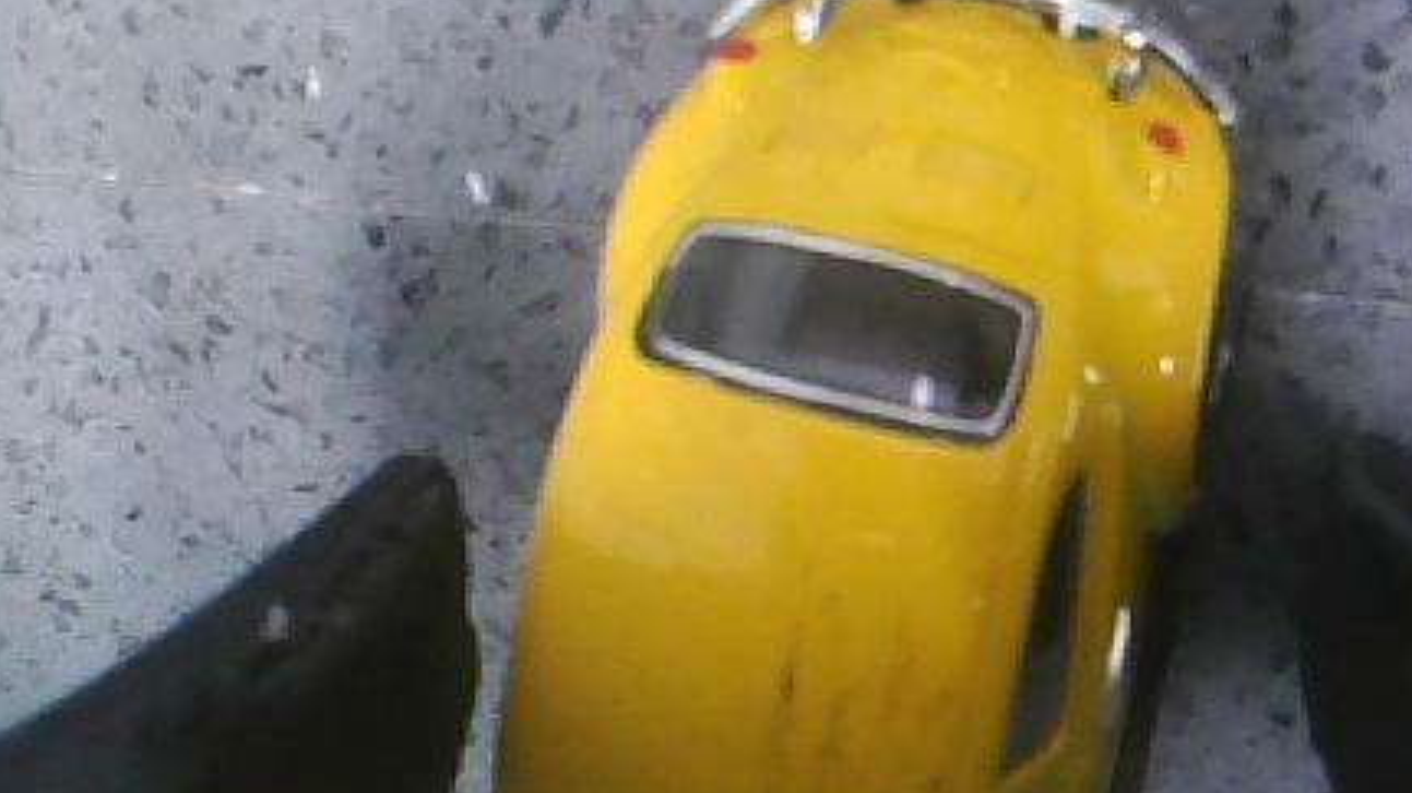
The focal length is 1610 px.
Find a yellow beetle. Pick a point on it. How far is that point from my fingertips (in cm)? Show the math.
Where the fingertips would meet: at (871, 643), depth: about 11.6 cm
Yellow beetle: at (869, 463), depth: about 9.4 cm
Ahead = object depth - fingertip depth = 9.4 - 11.6 = -2.2 cm
Right of the fingertips: about 0.0 cm
Down from the fingertips: about -1.7 cm
Total distance = sqrt(ahead^2 + right^2 + down^2) = sqrt((-2.2)^2 + 0.0^2 + (-1.7)^2) = 2.8 cm
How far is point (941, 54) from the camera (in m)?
0.11
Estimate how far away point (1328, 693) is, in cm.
10.6
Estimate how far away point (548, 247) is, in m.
0.14
